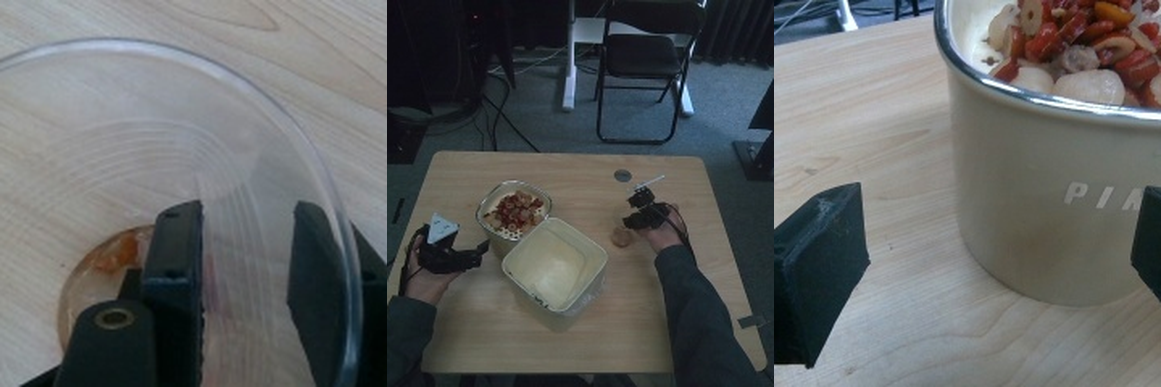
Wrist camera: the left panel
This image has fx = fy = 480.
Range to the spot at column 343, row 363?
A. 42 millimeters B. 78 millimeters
B
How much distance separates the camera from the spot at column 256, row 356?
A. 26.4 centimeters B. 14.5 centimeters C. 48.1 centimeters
B
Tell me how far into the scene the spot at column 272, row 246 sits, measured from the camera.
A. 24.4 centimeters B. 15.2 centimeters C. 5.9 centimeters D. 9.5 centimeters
B
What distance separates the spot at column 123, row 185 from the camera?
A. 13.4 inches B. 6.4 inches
B
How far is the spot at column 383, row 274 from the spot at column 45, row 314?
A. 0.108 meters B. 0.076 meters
A
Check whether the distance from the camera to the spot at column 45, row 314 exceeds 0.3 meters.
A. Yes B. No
B
